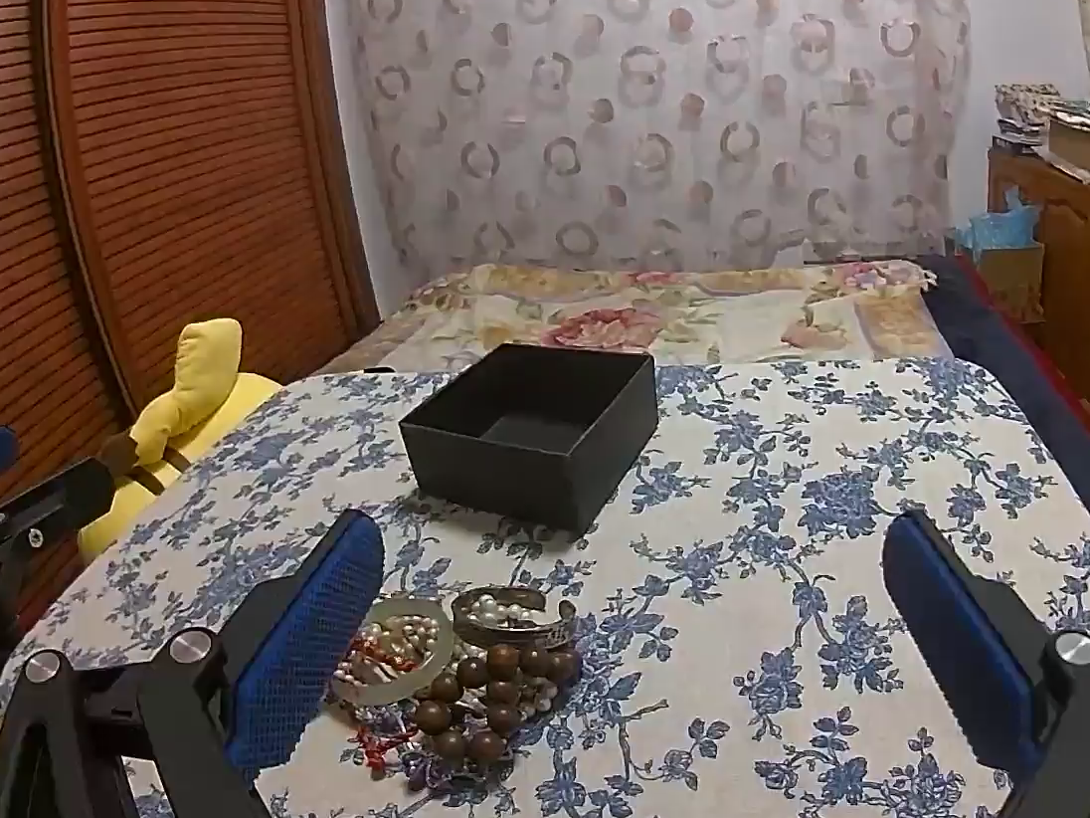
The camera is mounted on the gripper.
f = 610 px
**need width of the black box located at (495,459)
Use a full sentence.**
Edge to edge, the black box located at (495,459) spans 160 mm.

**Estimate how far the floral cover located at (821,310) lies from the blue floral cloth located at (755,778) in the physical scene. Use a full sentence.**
Going straight from the blue floral cloth located at (755,778) to the floral cover located at (821,310) covers 1191 mm.

